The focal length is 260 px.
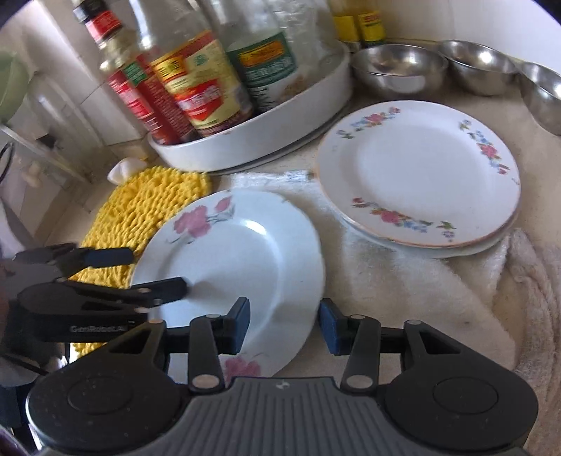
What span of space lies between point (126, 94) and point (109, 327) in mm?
232

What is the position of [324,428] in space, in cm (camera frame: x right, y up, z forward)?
(0.9, -3.7, 4.3)

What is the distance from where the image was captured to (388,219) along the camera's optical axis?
0.165 meters

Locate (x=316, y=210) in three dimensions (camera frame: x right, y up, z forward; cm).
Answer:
(2.8, 2.7, 20.5)

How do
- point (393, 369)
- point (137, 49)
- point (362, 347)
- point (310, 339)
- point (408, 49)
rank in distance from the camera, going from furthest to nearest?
point (408, 49) → point (137, 49) → point (310, 339) → point (393, 369) → point (362, 347)

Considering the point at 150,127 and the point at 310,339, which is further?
the point at 150,127

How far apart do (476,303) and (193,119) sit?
0.282m

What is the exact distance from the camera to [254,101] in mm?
248

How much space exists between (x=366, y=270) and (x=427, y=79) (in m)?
0.216

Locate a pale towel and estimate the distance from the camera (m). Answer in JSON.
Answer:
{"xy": [403, 281], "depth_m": 0.151}

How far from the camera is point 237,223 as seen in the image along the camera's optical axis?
7.71 inches

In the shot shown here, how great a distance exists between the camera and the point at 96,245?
314 millimetres

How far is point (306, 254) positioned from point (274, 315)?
0.136 ft

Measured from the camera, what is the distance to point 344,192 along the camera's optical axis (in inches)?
7.47

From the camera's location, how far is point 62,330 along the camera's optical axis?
9.4 cm

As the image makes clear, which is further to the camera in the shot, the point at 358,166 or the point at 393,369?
the point at 358,166

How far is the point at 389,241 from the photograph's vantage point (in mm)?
156

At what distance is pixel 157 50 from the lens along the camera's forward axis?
0.539ft
